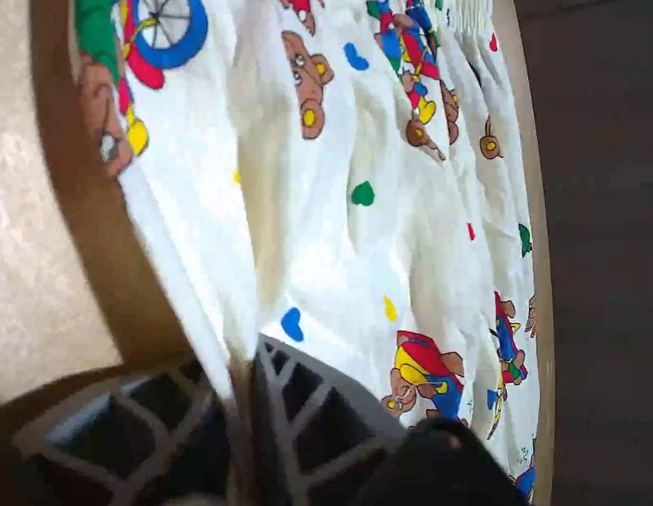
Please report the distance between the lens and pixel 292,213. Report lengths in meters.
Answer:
Around 0.118 meters
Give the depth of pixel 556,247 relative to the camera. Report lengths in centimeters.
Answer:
Around 103.3 centimeters
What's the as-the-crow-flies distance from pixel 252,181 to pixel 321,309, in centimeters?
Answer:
Around 5.0 centimeters
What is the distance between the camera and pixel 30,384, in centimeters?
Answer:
Around 7.5 centimeters
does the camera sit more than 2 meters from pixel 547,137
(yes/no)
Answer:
No
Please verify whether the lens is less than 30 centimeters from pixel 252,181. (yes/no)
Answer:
Yes
